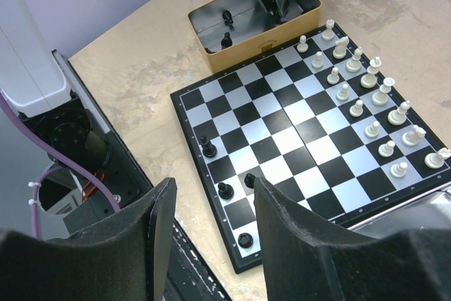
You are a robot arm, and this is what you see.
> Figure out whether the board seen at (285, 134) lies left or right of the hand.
right
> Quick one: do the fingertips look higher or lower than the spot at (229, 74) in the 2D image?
Lower.
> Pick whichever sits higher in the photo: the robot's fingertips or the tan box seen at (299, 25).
The tan box seen at (299, 25).
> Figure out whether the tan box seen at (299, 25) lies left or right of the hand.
right
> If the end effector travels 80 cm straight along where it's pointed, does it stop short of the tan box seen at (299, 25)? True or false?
False.
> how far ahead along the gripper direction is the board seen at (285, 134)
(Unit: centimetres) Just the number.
16.5
